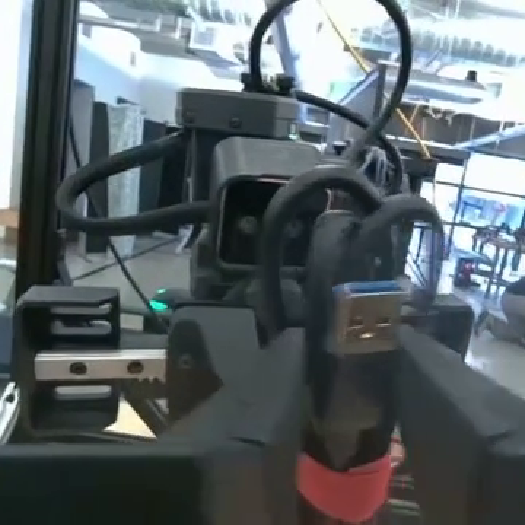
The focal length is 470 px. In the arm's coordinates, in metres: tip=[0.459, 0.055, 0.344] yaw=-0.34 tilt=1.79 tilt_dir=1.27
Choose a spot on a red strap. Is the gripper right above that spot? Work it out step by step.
Red strap: pixel (344, 481)
Where the gripper would land: (339, 400)
Gap right in the image ≈ 0.007 m
Gap up in the image ≈ 0.005 m (as if seen from straight overhead; perspective puts the point's pixel below the landing spot)
Image right, in the arm's axes = (cos(yaw), sin(yaw)) = (cos(-0.34), sin(-0.34)) = (0.943, -0.333)
Image up, in the arm's axes = (-sin(yaw), cos(yaw)) = (0.333, 0.943)
Move = gap right · image right + gap up · image up = 0.007 · (0.943, -0.333) + 0.005 · (0.333, 0.943) = (0.008, 0.002) m
New position = tip + move = (0.459, 0.055) + (0.008, 0.002) = (0.467, 0.057) m
Length of the move = √(0.008² + 0.002²) = 0.008 m
Lined up (within 0.02 m)? 0.008 < 0.02, so yes
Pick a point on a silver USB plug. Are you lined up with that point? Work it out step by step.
Silver USB plug: pixel (369, 324)
Where the gripper would land: (339, 400)
Gap right in the image ≈ 0.002 m
Gap up in the image ≈ -0.007 m (as if seen from straight overhead; perspective puts the point's pixel above the landing spot)
Image right, in the arm's axes = (cos(yaw), sin(yaw)) = (cos(-0.34), sin(-0.34)) = (0.943, -0.333)
Image up, in the arm's axes = (-sin(yaw), cos(yaw)) = (0.333, 0.943)
Move = gap right · image right + gap up · image up = 0.002 · (0.943, -0.333) + (-0.007) · (0.333, 0.943) = (0.000, -0.007) m
New position = tip + move = (0.459, 0.055) + (0.000, -0.007) = (0.459, 0.048) m
Length of the move = √(0.000² + (-0.007)²) = 0.007 m
Lined up (within 0.02 m)? 0.007 < 0.02, so yes
